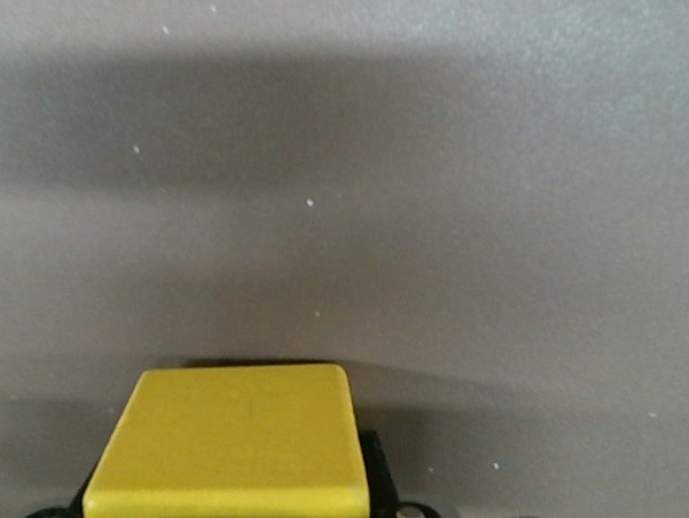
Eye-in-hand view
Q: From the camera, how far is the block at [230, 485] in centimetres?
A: 11.5 centimetres.
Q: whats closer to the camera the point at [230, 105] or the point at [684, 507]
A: The point at [230, 105].
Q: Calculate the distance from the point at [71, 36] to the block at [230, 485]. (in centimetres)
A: 10.8 centimetres.
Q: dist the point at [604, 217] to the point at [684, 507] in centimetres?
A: 8.1 centimetres.
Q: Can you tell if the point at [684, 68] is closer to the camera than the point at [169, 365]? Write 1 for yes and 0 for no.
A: 1
